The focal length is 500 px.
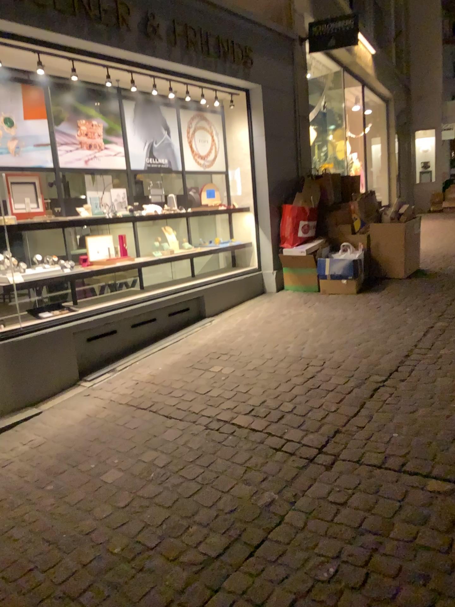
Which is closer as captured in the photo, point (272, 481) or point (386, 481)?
point (386, 481)

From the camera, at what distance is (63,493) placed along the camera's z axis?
2406 millimetres

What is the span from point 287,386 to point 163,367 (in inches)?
40.7

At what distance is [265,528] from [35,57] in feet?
11.3

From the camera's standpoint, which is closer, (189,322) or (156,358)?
(156,358)

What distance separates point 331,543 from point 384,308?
3.00 metres

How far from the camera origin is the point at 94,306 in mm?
4066

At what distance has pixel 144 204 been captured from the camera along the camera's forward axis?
15.7 feet

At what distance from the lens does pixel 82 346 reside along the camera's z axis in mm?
3914

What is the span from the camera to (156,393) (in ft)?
11.2

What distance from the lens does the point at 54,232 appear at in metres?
3.81

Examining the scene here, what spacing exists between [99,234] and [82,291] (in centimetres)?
64

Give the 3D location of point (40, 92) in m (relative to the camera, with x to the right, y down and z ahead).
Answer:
(-1.44, -1.58, 3.89)

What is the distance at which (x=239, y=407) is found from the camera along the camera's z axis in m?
3.06

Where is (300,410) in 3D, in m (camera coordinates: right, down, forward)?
(0.43, 0.66, 2.94)

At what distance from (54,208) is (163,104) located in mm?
1632

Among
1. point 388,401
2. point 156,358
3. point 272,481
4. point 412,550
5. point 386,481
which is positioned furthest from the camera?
point 156,358

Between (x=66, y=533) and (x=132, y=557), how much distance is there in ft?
1.19

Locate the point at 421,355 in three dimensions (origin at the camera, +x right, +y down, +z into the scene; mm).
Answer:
(1342, 404, 3465)

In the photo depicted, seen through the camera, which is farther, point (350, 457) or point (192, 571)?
point (350, 457)

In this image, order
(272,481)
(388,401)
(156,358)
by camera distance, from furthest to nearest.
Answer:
(156,358)
(388,401)
(272,481)

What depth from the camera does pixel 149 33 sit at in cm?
405

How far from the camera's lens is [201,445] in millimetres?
2686
